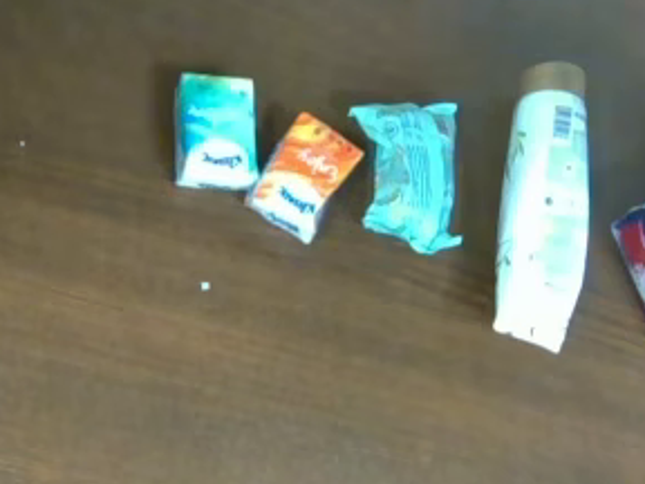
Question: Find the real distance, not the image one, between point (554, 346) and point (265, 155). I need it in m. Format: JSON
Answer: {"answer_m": 0.244}

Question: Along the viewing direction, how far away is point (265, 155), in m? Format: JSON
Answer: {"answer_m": 0.519}

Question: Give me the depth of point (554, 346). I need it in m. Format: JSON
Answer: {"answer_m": 0.543}

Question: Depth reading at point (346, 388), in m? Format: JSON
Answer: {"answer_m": 0.487}

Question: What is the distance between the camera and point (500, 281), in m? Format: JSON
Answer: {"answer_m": 0.530}

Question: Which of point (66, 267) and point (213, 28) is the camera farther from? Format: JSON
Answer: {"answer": "point (213, 28)"}

